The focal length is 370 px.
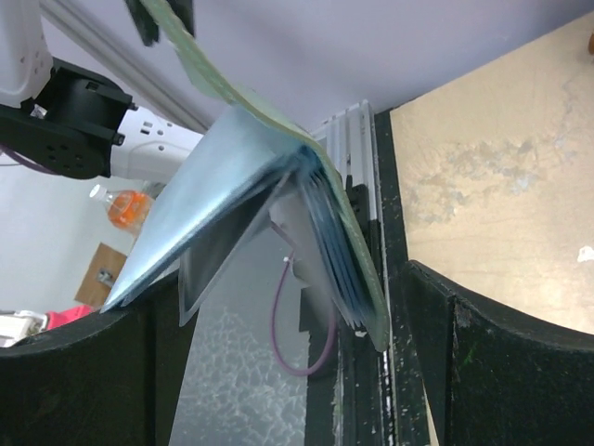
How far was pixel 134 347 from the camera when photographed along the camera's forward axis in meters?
0.09

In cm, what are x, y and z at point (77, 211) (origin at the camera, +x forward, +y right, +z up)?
(250.2, -156.4, 11.4)

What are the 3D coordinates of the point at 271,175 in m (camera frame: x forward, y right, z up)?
(0.088, -0.008, 0.013)

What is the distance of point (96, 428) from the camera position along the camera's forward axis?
3.00 inches

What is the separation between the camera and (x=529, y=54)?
1.668 feet

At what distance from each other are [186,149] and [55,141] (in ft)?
0.37

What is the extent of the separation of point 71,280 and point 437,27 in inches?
101.67

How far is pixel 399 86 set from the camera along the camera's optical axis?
2.080 feet

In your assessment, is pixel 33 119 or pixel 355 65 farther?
pixel 355 65

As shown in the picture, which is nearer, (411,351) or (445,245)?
(411,351)

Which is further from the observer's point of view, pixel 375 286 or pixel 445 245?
pixel 445 245

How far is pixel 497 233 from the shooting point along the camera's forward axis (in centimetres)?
41.4

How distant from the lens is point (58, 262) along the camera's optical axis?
2324 mm

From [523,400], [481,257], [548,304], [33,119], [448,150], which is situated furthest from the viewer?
[448,150]

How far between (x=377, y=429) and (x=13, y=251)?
2.52m

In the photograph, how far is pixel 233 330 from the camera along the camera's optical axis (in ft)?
1.95

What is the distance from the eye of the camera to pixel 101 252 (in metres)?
2.58

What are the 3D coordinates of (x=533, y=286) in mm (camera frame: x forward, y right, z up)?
(366, 233, -60)

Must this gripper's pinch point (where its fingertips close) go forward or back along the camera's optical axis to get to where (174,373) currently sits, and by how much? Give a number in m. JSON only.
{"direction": "back", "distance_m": 0.032}

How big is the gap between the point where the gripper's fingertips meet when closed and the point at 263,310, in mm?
444

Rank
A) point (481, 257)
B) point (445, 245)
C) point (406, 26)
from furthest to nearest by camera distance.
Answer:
point (406, 26)
point (445, 245)
point (481, 257)

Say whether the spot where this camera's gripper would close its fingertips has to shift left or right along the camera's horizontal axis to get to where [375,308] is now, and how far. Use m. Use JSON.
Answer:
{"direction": "right", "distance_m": 0.022}

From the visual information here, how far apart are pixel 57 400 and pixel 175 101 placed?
703 millimetres

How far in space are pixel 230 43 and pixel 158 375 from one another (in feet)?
1.96

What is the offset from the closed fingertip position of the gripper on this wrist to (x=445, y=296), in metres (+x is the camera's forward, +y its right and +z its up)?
(-0.047, 0.041, -0.004)

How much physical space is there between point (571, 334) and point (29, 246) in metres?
2.75

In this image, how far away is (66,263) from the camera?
236.0 cm
